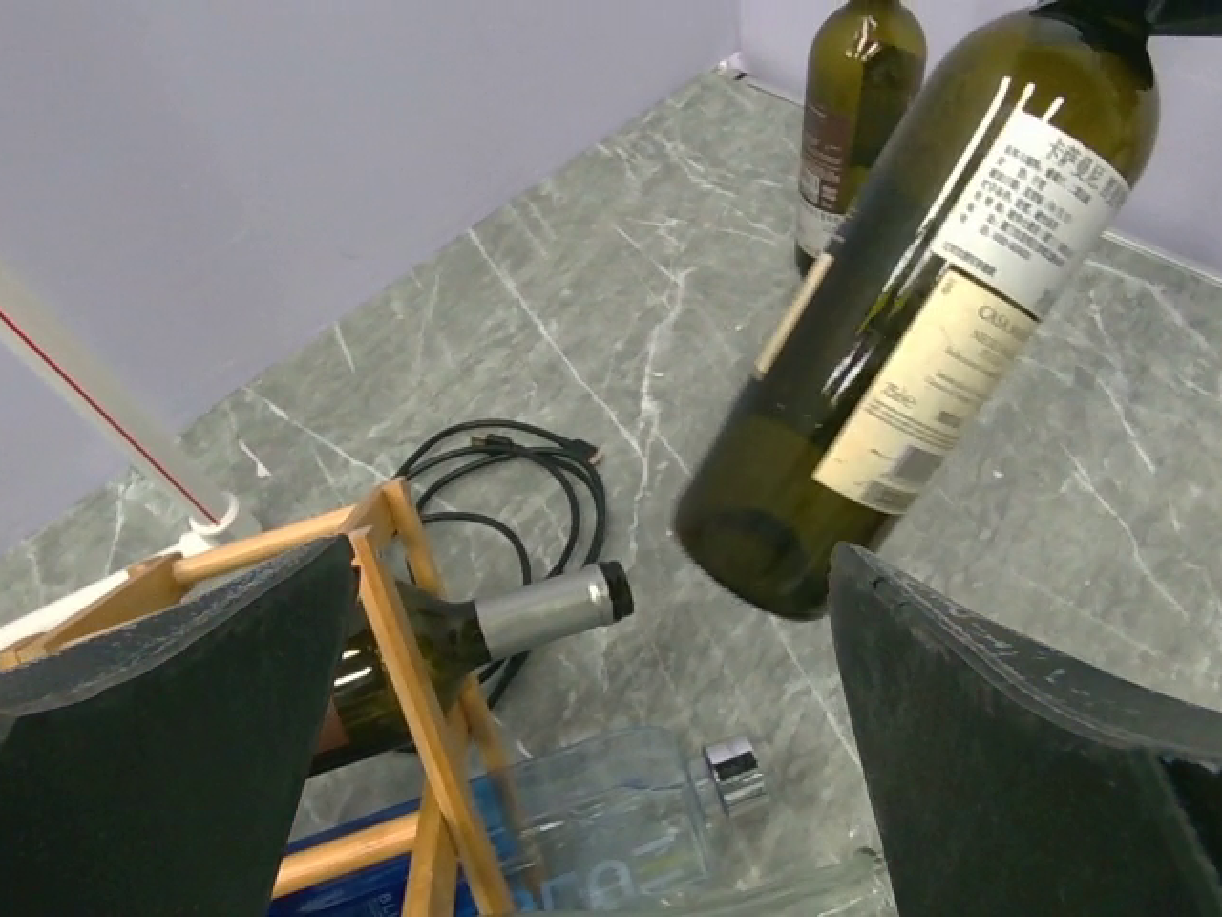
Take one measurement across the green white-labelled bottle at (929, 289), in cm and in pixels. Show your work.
Actual span: about 6.9 cm
Endpoints: (841, 234), (1020, 346)
Span in the image = sqrt((1020 - 841)^2 + (346 - 234)^2) = 211 px
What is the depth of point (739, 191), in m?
0.74
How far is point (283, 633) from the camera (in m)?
0.12
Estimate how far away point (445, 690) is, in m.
0.35
